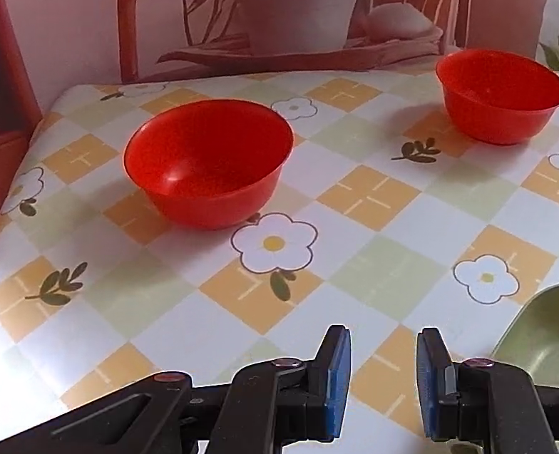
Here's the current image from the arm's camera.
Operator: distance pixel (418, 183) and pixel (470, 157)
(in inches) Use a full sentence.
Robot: distance from pixel (418, 183) to pixel (470, 157) is roughly 2.4 in
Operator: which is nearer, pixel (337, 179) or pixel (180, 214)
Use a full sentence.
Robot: Pixel (337, 179) and pixel (180, 214) differ in depth, and the closer of them is pixel (180, 214).
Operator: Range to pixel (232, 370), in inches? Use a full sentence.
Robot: The distance from the camera to pixel (232, 370) is 11.5 in.
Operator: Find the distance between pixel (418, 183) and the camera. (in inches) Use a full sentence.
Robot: In camera coordinates, pixel (418, 183) has a depth of 15.7 in.
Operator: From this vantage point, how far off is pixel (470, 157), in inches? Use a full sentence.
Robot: In this image, the depth of pixel (470, 157) is roughly 16.5 in.
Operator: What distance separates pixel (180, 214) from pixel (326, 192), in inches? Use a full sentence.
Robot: The distance from pixel (180, 214) to pixel (326, 192) is 4.5 in.
